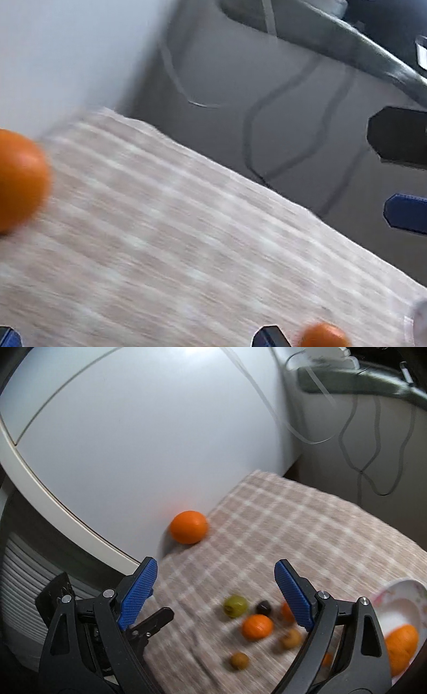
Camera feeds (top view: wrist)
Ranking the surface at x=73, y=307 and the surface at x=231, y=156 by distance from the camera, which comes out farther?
The surface at x=231, y=156.

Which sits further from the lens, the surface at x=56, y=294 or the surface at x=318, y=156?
The surface at x=318, y=156.

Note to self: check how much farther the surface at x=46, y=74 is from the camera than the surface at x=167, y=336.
8.7cm.

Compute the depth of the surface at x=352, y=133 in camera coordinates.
63.2cm.

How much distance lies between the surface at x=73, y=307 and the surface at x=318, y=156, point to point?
53.8cm.

